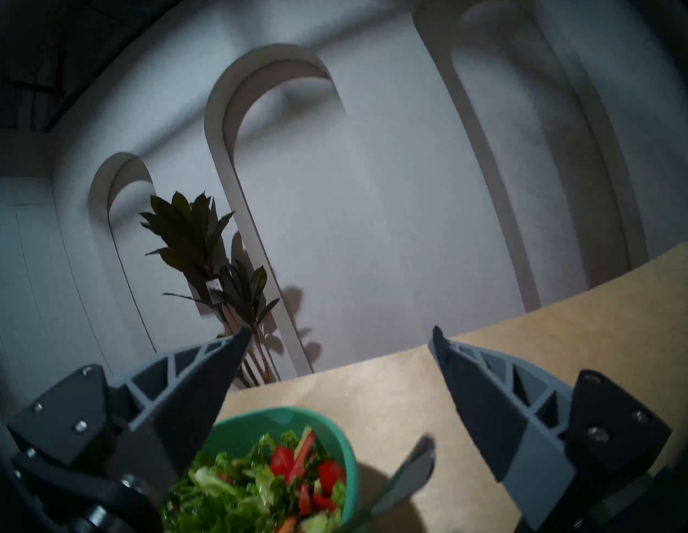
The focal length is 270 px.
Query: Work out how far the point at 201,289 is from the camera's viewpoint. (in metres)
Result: Roughly 1.341 m.
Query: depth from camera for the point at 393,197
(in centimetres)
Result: Roughly 131.1 cm.
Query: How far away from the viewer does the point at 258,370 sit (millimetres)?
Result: Roughly 1466 mm.
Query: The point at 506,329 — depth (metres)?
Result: Roughly 0.375 m.
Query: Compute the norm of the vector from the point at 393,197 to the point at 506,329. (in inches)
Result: Roughly 40.6 in.
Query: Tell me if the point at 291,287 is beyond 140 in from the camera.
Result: No.
